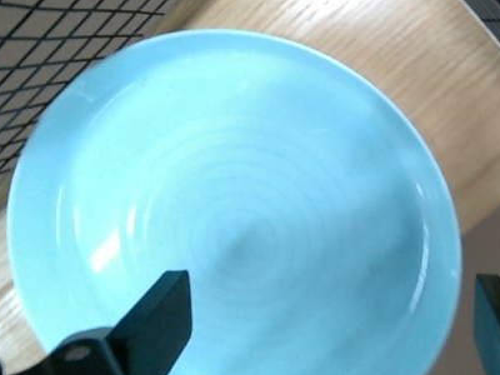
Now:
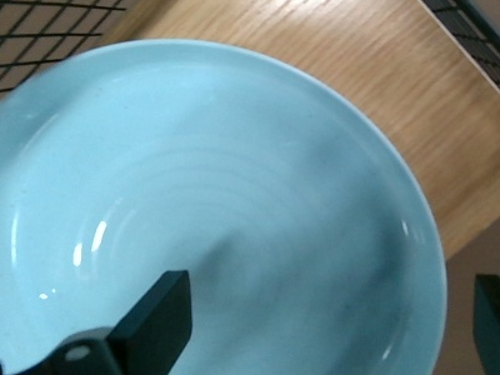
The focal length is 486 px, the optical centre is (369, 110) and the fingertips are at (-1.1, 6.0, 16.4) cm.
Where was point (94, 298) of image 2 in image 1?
[146, 267]
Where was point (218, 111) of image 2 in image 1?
[249, 95]
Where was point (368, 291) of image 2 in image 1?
[387, 261]
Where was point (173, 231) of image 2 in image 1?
[213, 204]
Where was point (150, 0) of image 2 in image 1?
out of view
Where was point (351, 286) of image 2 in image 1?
[371, 259]
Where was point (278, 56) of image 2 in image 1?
[310, 42]
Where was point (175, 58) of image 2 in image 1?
[213, 46]
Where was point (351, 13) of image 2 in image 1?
out of view
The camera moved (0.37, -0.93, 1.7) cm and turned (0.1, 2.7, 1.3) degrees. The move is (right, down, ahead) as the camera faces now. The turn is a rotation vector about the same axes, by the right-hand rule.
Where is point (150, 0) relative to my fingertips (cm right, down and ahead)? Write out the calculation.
In image 1: out of view, so can't triangulate
Depth ≈ 17.4 cm
Right of the camera = (x - centre x) * depth / focal length = (150 - 369) * 17.4 / 486 = -7.8 cm
Down from the camera = (y - centre y) * depth / focal length = (0 - 110) * 17.4 / 486 = -3.9 cm
Offset = (right, down, depth) - fingertips = (-7.8, -3.9, 17.4) - (-1.1, 6.0, 16.4) = (-6.7, -9.9, 1.0) cm
Between the fingers? no
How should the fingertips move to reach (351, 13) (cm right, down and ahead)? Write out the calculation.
In image 1: out of view, so can't triangulate
Depth ≈ 17.5 cm
Right of the camera = (x - centre x) * depth / focal length = (351 - 369) * 17.5 / 486 = -0.6 cm
Down from the camera = (y - centre y) * depth / focal length = (13 - 110) * 17.5 / 486 = -3.5 cm
Offset = (right, down, depth) - fingertips = (-0.6, -3.5, 17.5) - (-1.1, 6.0, 16.4) = (0.5, -9.5, 1.1) cm
Between the fingers? no
